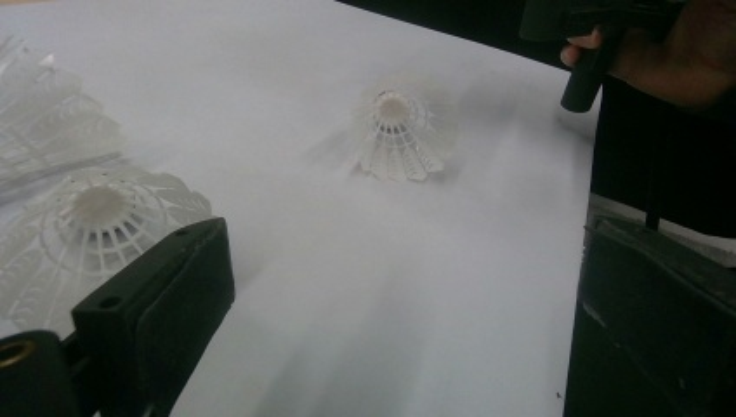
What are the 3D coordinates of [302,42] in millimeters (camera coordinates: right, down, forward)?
(-66, -168, 381)

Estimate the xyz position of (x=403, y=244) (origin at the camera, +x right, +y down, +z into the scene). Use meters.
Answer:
(0.018, 0.018, 0.189)

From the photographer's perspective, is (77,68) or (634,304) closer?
(634,304)

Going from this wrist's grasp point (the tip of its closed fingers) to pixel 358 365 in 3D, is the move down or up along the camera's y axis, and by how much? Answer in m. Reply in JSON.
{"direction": "down", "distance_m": 0.050}

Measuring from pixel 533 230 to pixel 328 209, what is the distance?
11.6 centimetres

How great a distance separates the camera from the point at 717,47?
231mm

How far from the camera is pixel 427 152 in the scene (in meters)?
0.236

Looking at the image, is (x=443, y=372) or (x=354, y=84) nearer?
(x=443, y=372)

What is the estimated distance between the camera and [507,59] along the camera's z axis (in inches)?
17.35

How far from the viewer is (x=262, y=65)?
12.80 inches

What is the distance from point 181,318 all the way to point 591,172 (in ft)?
0.943

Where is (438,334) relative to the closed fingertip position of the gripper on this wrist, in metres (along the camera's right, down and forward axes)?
(0.019, 0.044, 0.040)

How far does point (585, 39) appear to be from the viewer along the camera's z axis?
0.851 ft

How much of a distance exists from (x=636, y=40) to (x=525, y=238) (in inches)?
6.75

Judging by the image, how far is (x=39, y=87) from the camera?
158 mm

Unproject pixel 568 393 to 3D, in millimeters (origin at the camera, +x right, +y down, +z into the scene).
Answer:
(77, 71, 144)

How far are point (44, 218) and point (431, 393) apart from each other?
0.560 feet

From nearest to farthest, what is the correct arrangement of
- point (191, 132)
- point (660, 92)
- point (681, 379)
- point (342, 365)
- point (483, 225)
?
1. point (681, 379)
2. point (342, 365)
3. point (483, 225)
4. point (191, 132)
5. point (660, 92)

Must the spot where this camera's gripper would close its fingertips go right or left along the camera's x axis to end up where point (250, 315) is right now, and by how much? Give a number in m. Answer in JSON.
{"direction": "left", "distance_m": 0.056}

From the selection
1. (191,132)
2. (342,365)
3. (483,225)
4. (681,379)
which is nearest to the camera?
(681,379)

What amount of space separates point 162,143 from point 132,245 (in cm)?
8.5

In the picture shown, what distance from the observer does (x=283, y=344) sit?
14.0 cm

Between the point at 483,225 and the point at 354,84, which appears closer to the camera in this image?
the point at 483,225

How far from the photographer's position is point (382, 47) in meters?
0.406

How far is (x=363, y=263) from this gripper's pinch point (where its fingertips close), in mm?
66

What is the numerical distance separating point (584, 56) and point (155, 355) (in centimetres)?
32.0

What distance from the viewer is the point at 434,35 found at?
1.539ft
